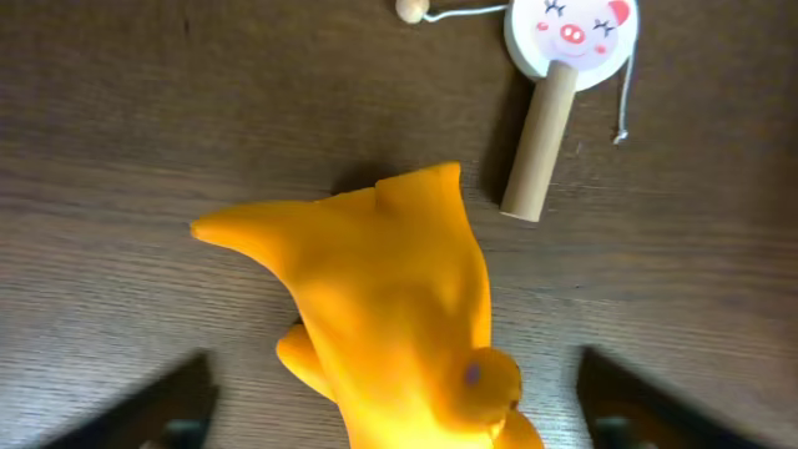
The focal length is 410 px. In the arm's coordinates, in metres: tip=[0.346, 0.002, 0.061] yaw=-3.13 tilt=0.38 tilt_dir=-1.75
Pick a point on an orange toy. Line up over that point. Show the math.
Orange toy: at (372, 255)
Going straight down, the gripper lands at: (396, 368)
Error right in the picture ≈ -0.006 m
Error up in the picture ≈ 0.025 m
Picture right, in the arm's axes = (cos(yaw), sin(yaw)) = (cos(-3.13), sin(-3.13)) = (-1.000, -0.012)
Picture up, in the arm's axes = (-sin(yaw), cos(yaw)) = (0.012, -1.000)
Move = error right × picture right + error up × picture up = -0.006 × (-1.000, -0.012) + 0.025 × (0.012, -1.000) = (0.006, -0.025) m
New position = tip + move = (0.346, 0.002) + (0.006, -0.025) = (0.352, -0.023) m
Length of the move = √(0.006² + (-0.025)²) = 0.026 m
Lined up before the move (within 0.02 m)? 0.026 ≥ 0.02, so no
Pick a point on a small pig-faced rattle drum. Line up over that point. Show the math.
Small pig-faced rattle drum: at (569, 36)
Going straight down, the gripper lands at: (396, 368)
Error right in the picture ≈ 0.072 m
Error up in the picture ≈ 0.104 m
Picture right, in the arm's axes = (cos(yaw), sin(yaw)) = (cos(-3.13), sin(-3.13)) = (-1.000, -0.012)
Picture up, in the arm's axes = (-sin(yaw), cos(yaw)) = (0.012, -1.000)
Move = error right × picture right + error up × picture up = 0.072 × (-1.000, -0.012) + 0.104 × (0.012, -1.000) = (-0.071, -0.105) m
New position = tip + move = (0.346, 0.002) + (-0.071, -0.105) = (0.275, -0.103) m
Length of the move = √((-0.071)² + (-0.105)²) = 0.127 m
Lined up before the move (within 0.02 m)? 0.127 ≥ 0.02, so no
